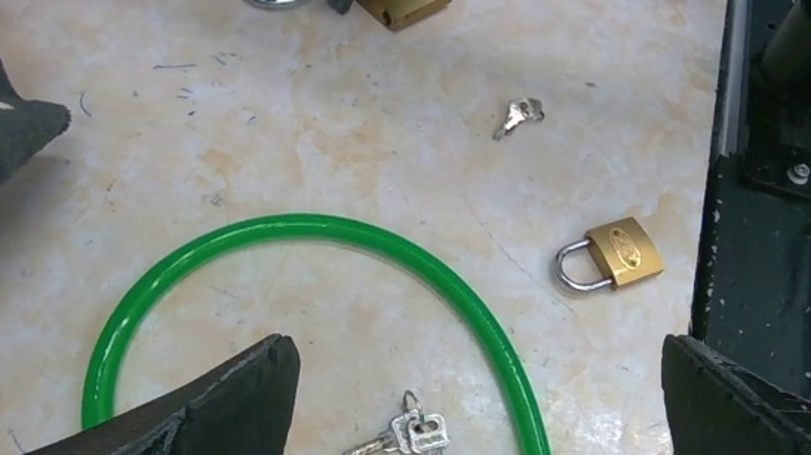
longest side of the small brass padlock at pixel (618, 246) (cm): 5.6
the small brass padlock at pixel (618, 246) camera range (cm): 35.3
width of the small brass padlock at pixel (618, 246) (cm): 3.5
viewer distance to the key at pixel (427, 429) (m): 0.299
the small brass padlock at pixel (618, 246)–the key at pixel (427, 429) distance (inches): 5.7
